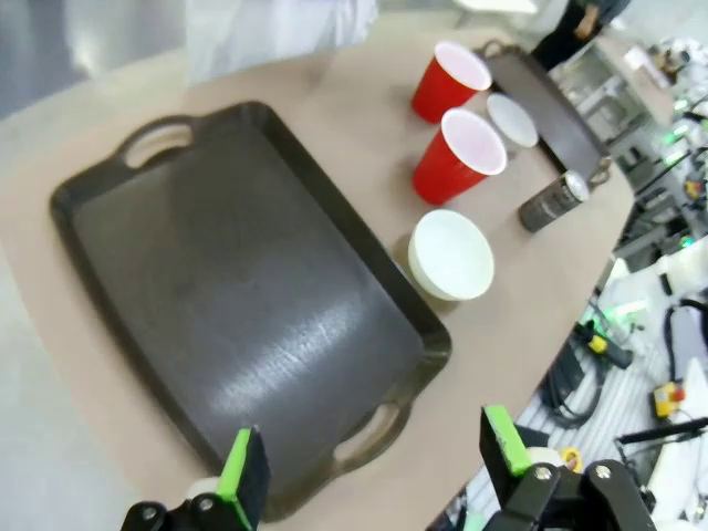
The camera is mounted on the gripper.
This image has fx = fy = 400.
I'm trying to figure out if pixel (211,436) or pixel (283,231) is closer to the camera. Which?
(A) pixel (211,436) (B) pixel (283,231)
A
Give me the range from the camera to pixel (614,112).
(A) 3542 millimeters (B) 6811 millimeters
A
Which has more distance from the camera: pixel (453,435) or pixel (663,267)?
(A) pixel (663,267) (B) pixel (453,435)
A
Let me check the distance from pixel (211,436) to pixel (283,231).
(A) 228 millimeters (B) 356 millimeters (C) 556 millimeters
A
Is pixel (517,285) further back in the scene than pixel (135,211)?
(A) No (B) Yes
B
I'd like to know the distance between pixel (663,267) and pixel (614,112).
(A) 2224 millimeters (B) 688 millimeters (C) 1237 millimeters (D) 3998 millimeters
D
